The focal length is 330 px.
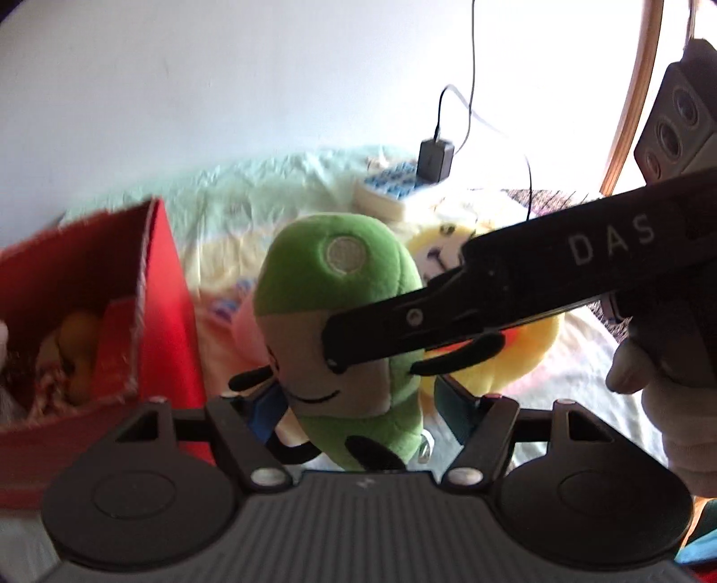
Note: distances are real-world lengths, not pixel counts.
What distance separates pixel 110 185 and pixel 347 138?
48.1cm

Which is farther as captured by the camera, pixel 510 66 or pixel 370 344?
pixel 510 66

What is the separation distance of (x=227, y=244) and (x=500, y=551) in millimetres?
395

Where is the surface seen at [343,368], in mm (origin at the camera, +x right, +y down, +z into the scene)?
(-9, 25, 118)

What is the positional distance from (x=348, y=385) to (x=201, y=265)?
292mm

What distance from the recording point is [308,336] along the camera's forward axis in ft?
0.396

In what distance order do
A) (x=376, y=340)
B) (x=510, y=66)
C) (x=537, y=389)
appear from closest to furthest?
(x=376, y=340)
(x=537, y=389)
(x=510, y=66)

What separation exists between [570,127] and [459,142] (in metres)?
0.370

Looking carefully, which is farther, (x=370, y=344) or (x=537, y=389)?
(x=537, y=389)

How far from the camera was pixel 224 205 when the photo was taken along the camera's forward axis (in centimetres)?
43.1

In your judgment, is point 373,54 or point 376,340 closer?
point 376,340

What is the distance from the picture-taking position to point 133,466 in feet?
0.169

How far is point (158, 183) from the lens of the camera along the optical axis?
1.581ft

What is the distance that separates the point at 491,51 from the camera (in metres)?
0.516

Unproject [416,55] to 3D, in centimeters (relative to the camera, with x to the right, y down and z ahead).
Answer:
(8.7, -45.5, 49.9)

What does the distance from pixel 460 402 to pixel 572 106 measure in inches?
36.19

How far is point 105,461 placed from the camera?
50 millimetres

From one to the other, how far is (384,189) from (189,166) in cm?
38.2

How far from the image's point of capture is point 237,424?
0.254 ft

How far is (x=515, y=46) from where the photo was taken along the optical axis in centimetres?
51.4

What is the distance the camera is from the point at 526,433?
0.083 metres

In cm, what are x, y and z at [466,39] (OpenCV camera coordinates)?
(19.1, -51.0, 48.8)

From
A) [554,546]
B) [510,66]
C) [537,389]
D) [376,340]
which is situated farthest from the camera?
[510,66]
